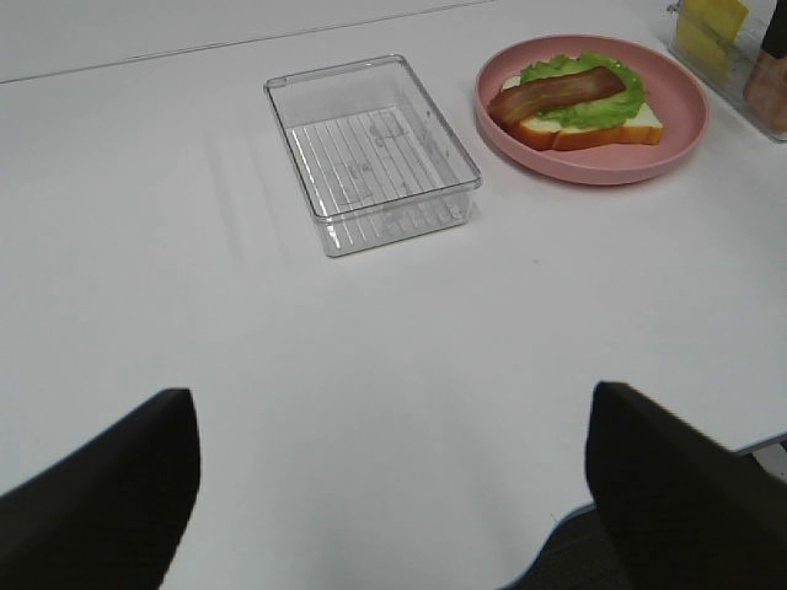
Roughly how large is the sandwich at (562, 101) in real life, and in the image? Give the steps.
Physical size ~ 14.3 cm
Edge pixels: (487, 107), (645, 96)
Apparent size = sqrt((645 - 487)**2 + (107 - 96)**2) = 158 px
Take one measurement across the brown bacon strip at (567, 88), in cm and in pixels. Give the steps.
Physical size ~ 12.3 cm
Edge pixels: (490, 113), (614, 74)
Apparent size = sqrt((614 - 490)**2 + (113 - 74)**2) = 130 px
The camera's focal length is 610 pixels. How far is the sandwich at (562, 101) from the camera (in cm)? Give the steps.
Depth = focal length * physical size / apparent size = 610 * 14.3 / 158 = 55.2 cm
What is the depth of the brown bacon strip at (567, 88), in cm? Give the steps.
Depth = focal length * physical size / apparent size = 610 * 12.3 / 130 = 57.7 cm
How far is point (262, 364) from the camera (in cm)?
41.1
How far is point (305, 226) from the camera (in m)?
0.495
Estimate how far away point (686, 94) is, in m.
0.570
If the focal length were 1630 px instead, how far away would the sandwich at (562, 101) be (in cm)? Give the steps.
Depth = focal length * physical size / apparent size = 1630 * 14.3 / 158 = 147.5 cm
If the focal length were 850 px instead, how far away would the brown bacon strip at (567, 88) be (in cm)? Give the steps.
Depth = focal length * physical size / apparent size = 850 * 12.3 / 130 = 80.4 cm
